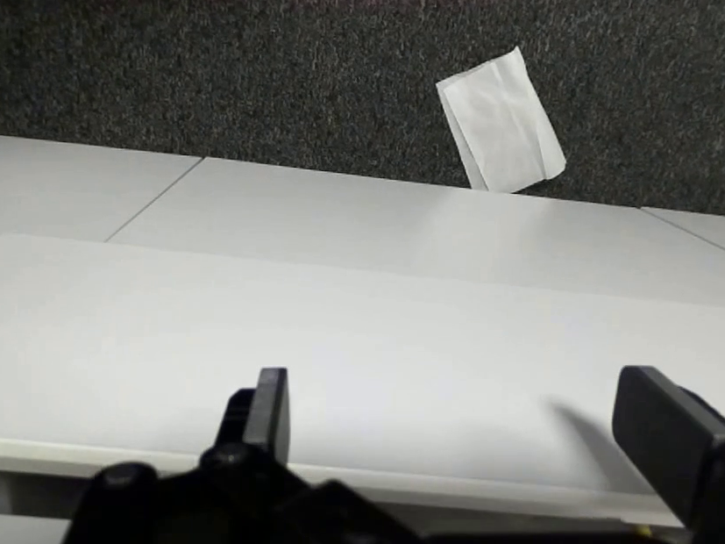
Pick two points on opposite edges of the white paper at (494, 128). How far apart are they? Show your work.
Actual size ≈ 13.5 cm
Opposite edges: (457, 144), (543, 109)
Size in the image = √((543 − 457)² + (144 − 109)²) = 93 px
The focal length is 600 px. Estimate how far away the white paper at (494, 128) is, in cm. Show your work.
Depth = focal length × actual size ÷ size in the image = 600 × 13.5 ÷ 93 = 87.1 cm
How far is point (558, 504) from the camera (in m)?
0.171
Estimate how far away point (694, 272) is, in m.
0.552
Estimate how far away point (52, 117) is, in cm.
92.1
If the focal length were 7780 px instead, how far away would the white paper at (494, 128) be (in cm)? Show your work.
Depth = focal length × actual size ÷ size in the image = 7780 × 13.5 ÷ 93 = 1129.4 cm
